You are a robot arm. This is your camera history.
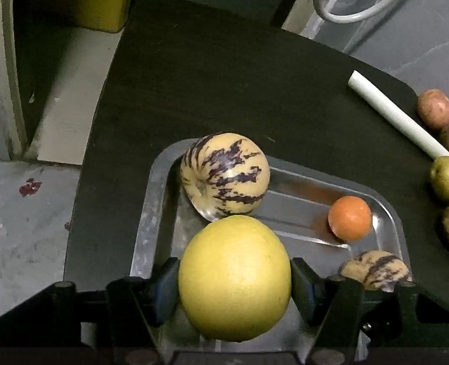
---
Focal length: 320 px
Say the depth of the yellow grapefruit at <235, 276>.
Approximately 0.117 metres
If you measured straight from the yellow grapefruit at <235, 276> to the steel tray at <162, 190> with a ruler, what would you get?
Approximately 0.086 metres
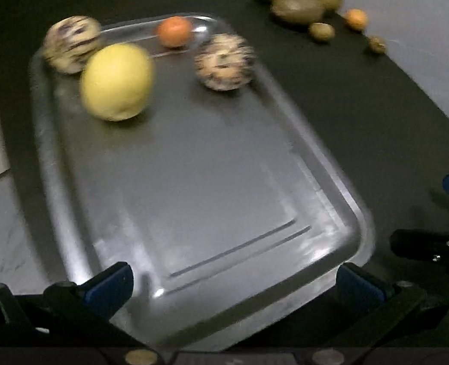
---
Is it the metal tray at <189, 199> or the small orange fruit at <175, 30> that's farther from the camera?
The small orange fruit
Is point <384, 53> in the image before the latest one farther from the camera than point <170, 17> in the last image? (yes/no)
Yes
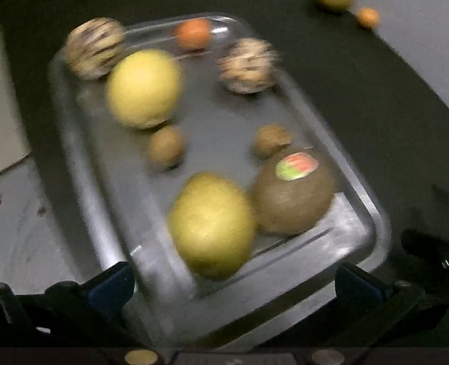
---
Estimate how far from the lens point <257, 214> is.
Approximately 0.201 metres
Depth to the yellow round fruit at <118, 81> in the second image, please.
Approximately 0.205 metres
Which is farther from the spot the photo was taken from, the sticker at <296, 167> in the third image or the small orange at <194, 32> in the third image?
The small orange
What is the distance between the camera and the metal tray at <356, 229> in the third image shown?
Approximately 0.237 metres
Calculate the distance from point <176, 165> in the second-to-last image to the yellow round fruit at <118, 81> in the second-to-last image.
Approximately 0.075 metres
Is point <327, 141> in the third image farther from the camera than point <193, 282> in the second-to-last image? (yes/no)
Yes
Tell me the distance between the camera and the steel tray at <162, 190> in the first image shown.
Approximately 0.187 metres
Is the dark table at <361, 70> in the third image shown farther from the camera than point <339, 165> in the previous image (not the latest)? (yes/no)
Yes
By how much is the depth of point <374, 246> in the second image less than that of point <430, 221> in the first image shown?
0.057 metres
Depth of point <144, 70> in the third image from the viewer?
Approximately 0.210 metres
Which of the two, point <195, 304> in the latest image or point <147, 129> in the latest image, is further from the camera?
Point <147, 129> in the latest image
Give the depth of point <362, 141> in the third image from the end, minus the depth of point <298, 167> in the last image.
0.118 metres
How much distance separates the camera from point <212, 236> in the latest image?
Approximately 0.162 metres
